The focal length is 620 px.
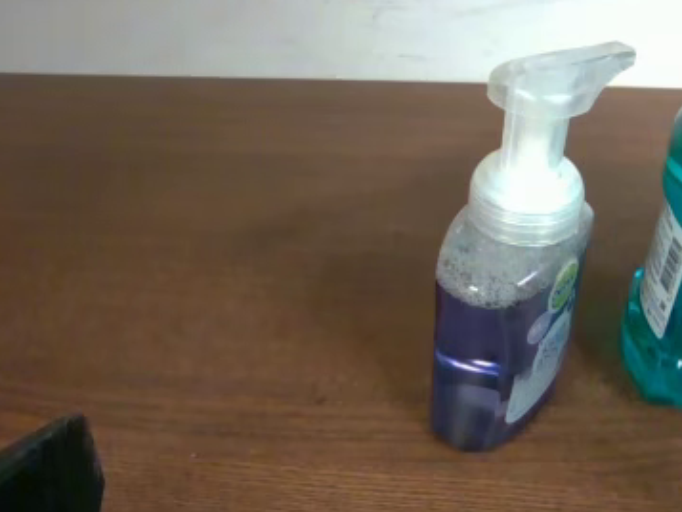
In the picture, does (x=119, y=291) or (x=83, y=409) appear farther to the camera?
(x=119, y=291)

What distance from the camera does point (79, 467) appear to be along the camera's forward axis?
0.096 metres

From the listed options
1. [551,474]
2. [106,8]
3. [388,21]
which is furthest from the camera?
[106,8]

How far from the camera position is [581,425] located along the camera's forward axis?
10.91 inches

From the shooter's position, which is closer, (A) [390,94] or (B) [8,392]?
(B) [8,392]

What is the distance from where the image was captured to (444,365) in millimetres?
253

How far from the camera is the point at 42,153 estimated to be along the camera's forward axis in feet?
1.747

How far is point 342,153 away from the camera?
0.498 meters

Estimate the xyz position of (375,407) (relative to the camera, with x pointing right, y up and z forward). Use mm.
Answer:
(17, -72, 297)

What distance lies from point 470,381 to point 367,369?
0.078m

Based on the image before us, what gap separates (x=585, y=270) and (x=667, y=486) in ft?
0.471

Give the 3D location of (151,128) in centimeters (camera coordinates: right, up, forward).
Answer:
(-16.3, 11.1, 55.6)

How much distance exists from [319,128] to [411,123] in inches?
3.12

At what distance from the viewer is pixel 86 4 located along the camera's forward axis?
0.628 m

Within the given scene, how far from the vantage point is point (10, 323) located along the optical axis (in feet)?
1.201

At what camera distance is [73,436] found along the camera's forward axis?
0.310 feet

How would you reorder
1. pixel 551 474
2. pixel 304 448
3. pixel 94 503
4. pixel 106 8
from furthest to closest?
pixel 106 8
pixel 304 448
pixel 551 474
pixel 94 503

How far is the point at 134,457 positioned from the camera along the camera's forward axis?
0.288 meters

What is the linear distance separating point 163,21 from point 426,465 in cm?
52.3

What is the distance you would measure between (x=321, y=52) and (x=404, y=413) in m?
0.424

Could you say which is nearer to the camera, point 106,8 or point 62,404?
point 62,404

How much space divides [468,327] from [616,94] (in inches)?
16.82

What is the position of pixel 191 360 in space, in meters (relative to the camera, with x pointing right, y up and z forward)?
(-0.075, -0.053, 0.332)
